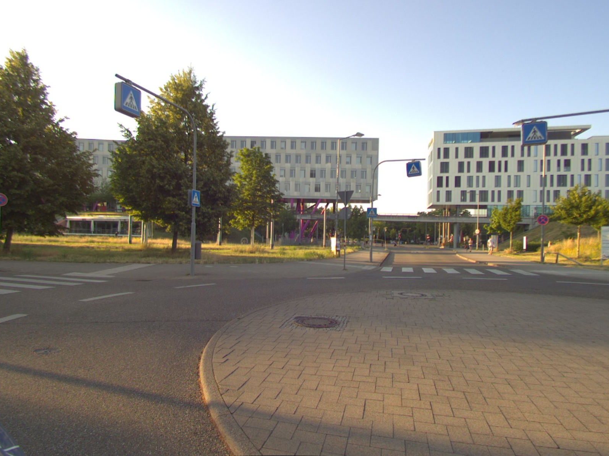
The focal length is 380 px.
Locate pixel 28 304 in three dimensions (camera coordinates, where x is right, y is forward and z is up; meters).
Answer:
(-6.01, 7.92, -1.62)

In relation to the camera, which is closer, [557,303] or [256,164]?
[557,303]

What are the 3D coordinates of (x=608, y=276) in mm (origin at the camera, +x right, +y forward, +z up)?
(12089, 15921, -1862)

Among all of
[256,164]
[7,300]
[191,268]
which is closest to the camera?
[7,300]

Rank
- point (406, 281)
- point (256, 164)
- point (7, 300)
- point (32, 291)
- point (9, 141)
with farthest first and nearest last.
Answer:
point (256, 164) > point (9, 141) > point (406, 281) > point (32, 291) > point (7, 300)

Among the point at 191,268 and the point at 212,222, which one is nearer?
the point at 191,268

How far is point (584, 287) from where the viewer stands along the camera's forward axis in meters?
12.0

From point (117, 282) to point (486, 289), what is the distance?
455 inches

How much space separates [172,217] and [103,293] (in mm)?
12766

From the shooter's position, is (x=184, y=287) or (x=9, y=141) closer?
(x=184, y=287)

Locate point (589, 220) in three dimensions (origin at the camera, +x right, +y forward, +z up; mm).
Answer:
(19706, 27618, 507)

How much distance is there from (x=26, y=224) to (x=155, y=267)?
1238cm

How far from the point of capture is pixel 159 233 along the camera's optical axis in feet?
255

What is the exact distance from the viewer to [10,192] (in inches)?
712

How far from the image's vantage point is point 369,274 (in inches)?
644

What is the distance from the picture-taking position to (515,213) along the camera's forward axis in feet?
126

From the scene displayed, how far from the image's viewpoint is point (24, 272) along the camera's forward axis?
14.4 metres

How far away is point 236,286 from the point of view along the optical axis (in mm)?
11500

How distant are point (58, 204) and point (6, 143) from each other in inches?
147

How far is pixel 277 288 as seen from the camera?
1107 centimetres

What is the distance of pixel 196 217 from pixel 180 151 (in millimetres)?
3981

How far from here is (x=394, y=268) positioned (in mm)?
20483

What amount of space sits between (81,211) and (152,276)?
1032 centimetres
